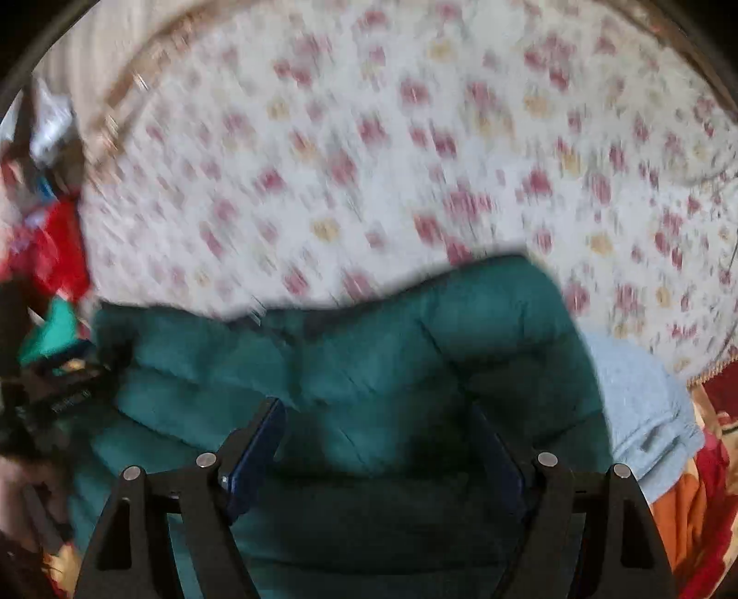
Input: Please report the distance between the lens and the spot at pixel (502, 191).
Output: Roughly 21 centimeters.
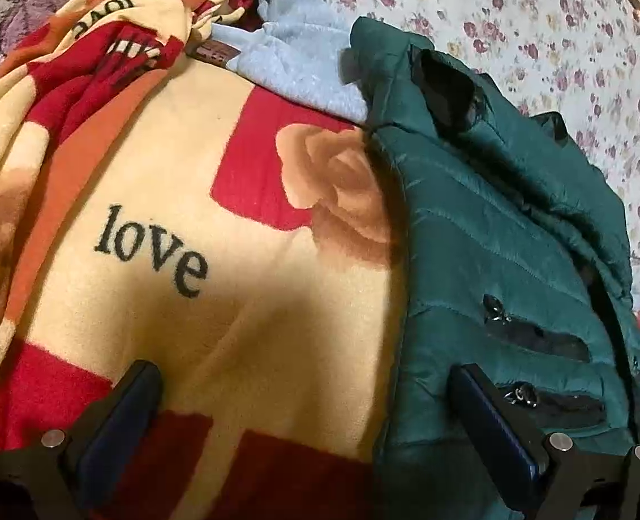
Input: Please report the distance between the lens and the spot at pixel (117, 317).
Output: Roughly 11 centimeters.
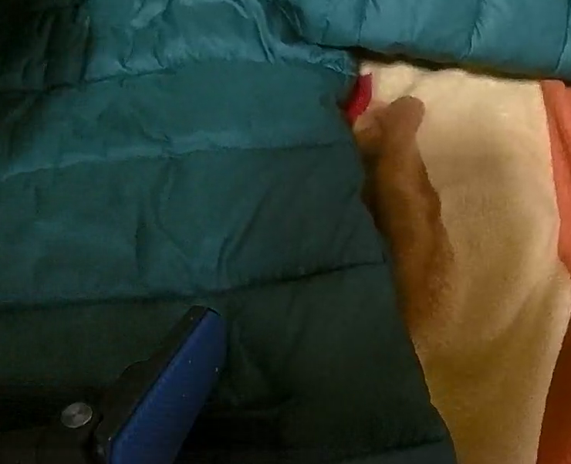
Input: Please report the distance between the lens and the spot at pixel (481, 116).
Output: Roughly 18 centimeters.
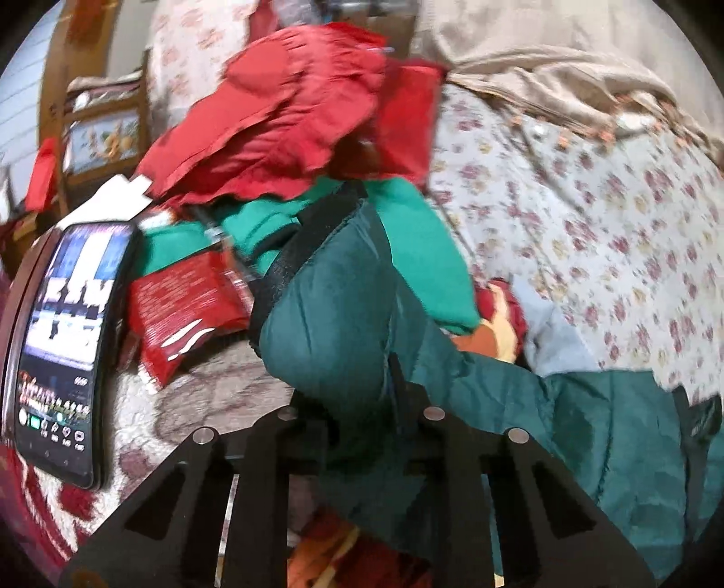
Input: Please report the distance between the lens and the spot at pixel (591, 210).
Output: Roughly 32 centimeters.
